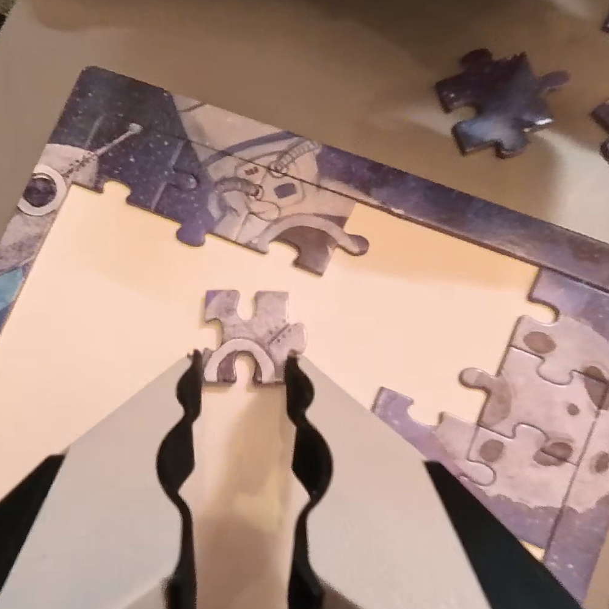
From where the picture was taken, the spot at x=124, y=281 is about 0.165 m away.
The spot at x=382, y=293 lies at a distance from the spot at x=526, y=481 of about 0.073 m.
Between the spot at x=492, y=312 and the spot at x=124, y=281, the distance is 0.120 m.
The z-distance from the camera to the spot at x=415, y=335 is 0.164 m.
